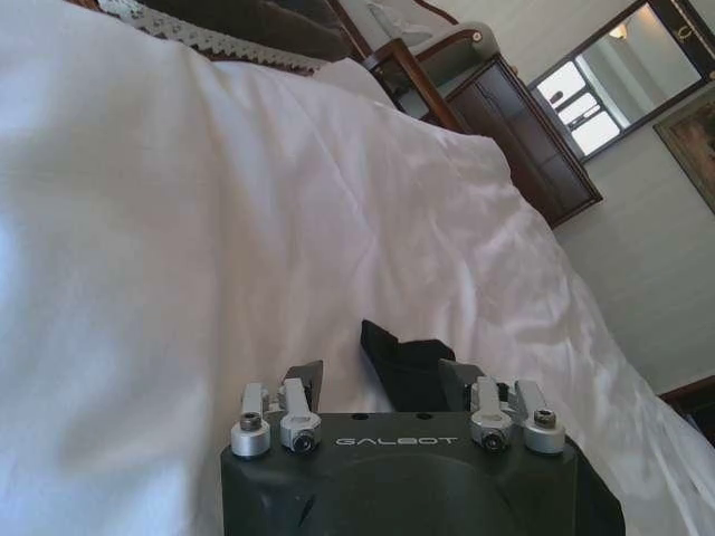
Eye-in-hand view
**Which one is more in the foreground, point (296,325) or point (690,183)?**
point (296,325)

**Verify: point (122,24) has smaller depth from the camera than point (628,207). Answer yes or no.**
yes

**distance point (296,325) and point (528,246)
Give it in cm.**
81.3

